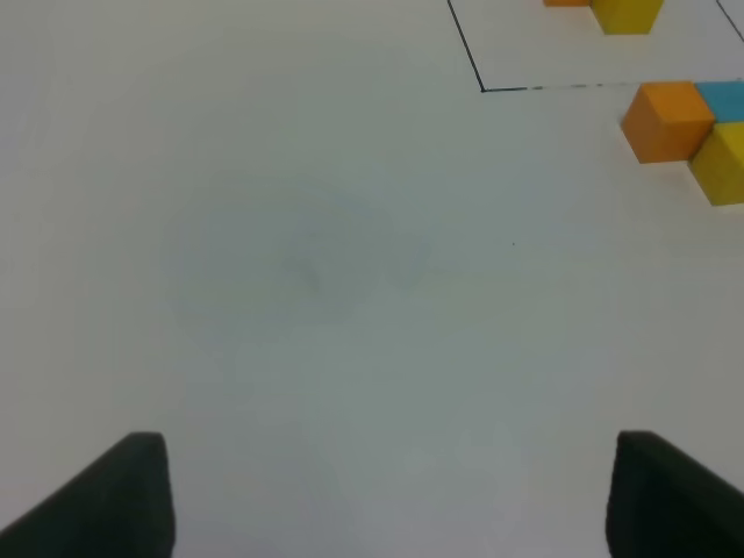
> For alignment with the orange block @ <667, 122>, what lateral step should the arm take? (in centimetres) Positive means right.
+18.8
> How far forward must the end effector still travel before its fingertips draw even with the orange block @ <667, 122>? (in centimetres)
36.6
